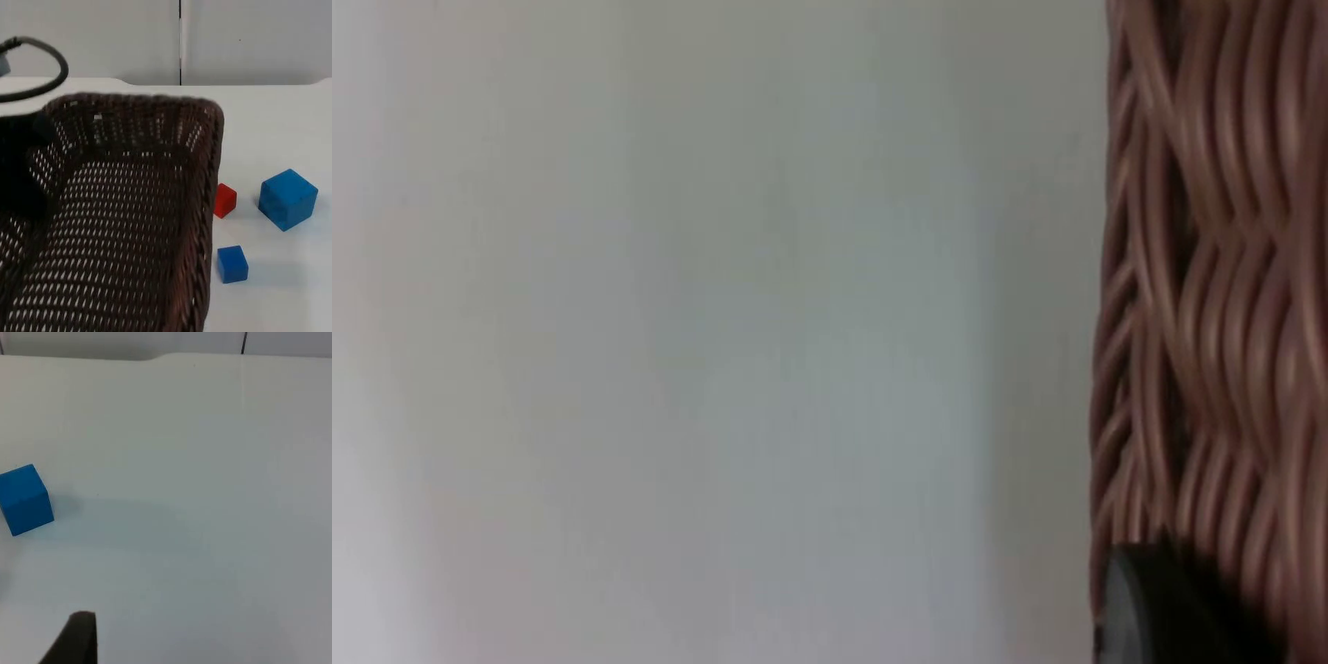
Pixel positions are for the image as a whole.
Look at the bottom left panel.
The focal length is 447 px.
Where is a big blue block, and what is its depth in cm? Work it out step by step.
Position in the image: (23, 499)
Edges: (12, 471), (34, 527)
Size in pixels = sqrt((34 - 12)^2 + (527 - 471)^2) = 60 px
True size ≈ 6.6 cm
Depth = focal length * true size / size in pixels = 447 * 6.6 / 60 = 49.2 cm
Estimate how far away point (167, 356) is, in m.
0.721
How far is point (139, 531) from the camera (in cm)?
49.2
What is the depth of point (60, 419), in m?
0.626
